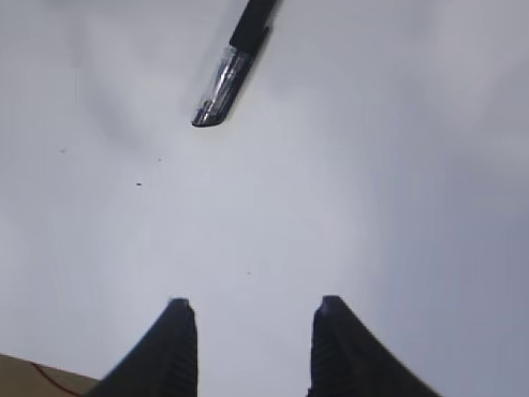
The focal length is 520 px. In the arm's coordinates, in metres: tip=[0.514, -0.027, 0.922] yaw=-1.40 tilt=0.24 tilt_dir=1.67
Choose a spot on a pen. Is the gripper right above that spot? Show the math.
Pen: pixel (251, 30)
Where the gripper would land: (312, 149)
Error right in the image ≈ -0.028 m
Error up in the image ≈ 0.050 m
Image right, in the arm's axes = (cos(yaw), sin(yaw)) = (cos(-1.40), sin(-1.40)) = (0.170, -0.985)
Image up, in the arm's axes = (-sin(yaw), cos(yaw)) = (0.985, 0.170)
Move = error right × image right + error up × image up = -0.028 × (0.170, -0.985) + 0.050 × (0.985, 0.170) = (0.044, 0.036) m
Target = tip + move = (0.514, -0.027) + (0.044, 0.036) = (0.558, 0.009) m
Length of the move = √(0.044² + 0.036²) = 0.057 m
Lined up (within 0.02 m)? 0.057 ≥ 0.02, so no
